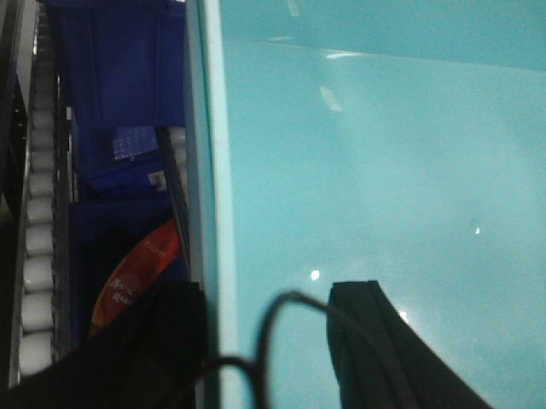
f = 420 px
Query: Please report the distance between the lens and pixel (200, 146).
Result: 13.7 cm
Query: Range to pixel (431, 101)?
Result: 26.0 cm
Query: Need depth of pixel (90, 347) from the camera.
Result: 8.2 cm
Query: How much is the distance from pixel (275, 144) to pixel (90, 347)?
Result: 16.4 cm
